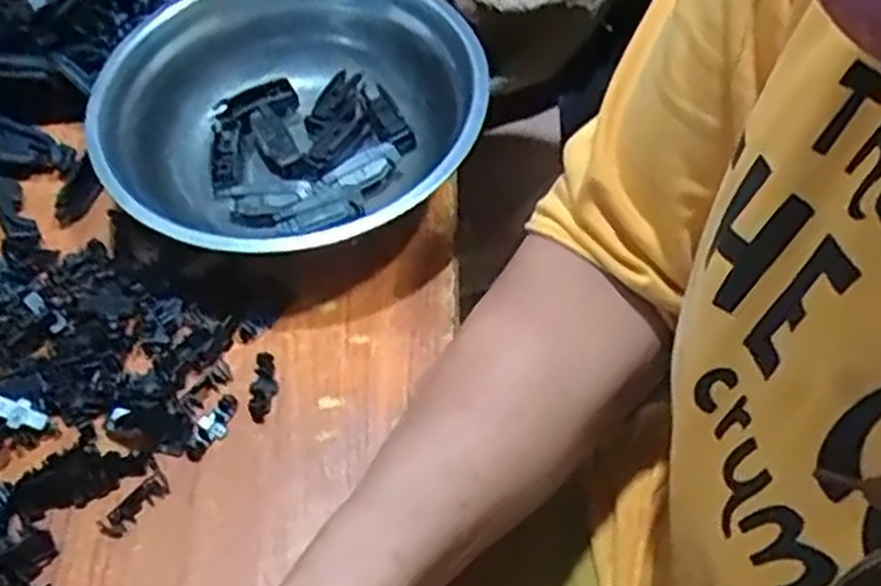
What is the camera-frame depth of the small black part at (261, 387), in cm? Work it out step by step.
Edge pixels: (270, 353), (256, 423)
Physical size across the view ~ 3.5 cm
Size in pixels = sqrt((270 - 256)**2 + (423 - 353)**2) = 71 px
Focal length ~ 840 px
Distance from the camera = focal length * physical size / size in pixels = 840 * 3.5 / 71 = 41.4 cm
